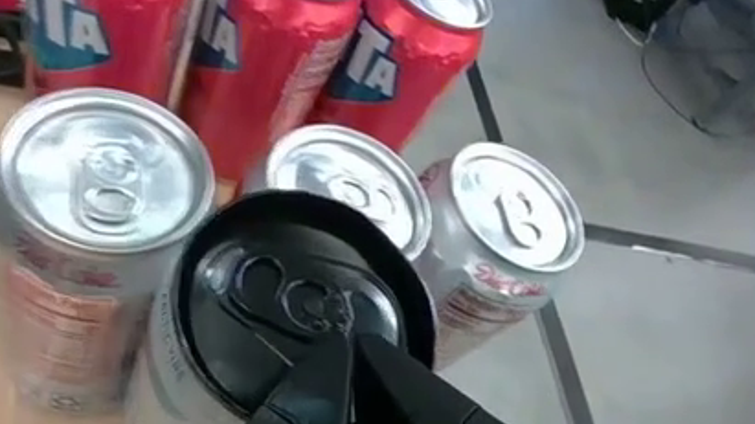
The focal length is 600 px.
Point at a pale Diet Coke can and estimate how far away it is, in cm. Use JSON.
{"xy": [327, 162], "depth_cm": 18.5}
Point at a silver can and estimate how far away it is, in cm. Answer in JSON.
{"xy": [98, 199], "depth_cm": 15.2}
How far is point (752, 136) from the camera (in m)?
2.740
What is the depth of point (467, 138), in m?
2.001
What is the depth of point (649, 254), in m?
2.027
